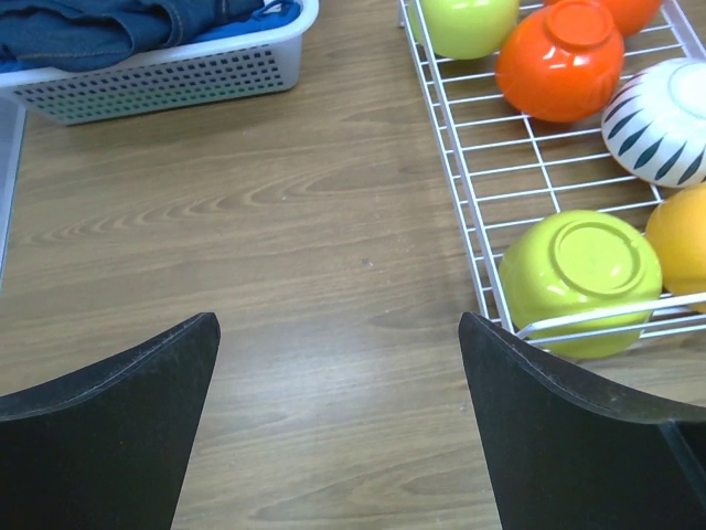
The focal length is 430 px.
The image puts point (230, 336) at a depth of 388 millimeters.
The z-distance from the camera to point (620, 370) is 357 millimeters.
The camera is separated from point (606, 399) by 76 millimeters.
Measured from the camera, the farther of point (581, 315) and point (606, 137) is point (606, 137).
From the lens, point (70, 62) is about 356 millimeters away.
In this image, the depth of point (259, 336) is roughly 386 millimeters.
